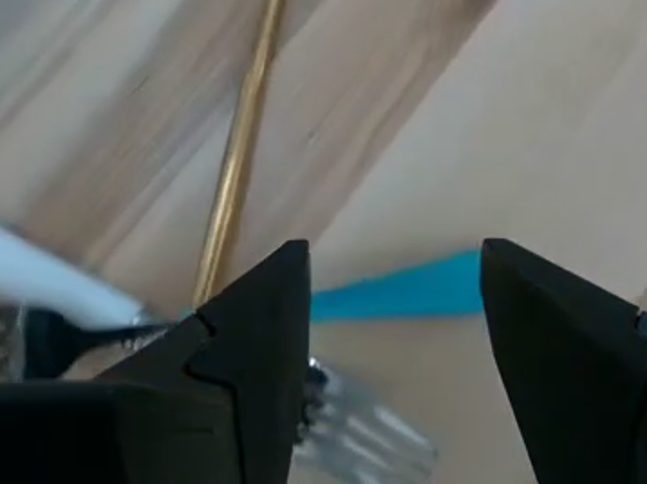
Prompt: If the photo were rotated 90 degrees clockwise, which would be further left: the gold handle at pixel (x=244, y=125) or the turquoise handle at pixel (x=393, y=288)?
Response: the turquoise handle

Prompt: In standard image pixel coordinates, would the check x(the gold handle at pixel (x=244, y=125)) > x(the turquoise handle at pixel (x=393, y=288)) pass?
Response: no

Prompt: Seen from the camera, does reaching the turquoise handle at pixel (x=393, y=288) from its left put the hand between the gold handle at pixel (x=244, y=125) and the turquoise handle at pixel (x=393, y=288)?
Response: yes

